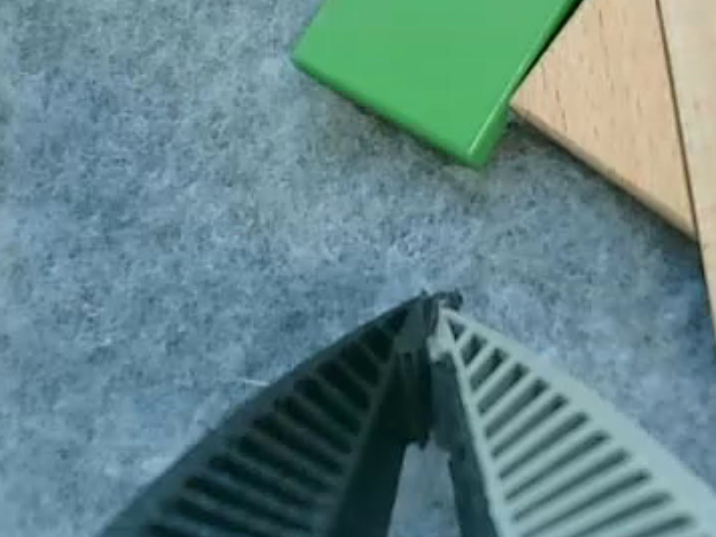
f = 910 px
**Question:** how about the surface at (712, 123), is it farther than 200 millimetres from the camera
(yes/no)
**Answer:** no

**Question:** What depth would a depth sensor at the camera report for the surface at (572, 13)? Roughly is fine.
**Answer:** 138 millimetres

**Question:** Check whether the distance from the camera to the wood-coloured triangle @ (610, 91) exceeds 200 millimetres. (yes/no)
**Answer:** no

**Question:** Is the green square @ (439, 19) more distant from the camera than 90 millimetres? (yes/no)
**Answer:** yes

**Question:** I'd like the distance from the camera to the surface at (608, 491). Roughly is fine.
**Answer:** 91 millimetres

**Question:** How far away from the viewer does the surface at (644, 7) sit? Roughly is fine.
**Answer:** 132 millimetres

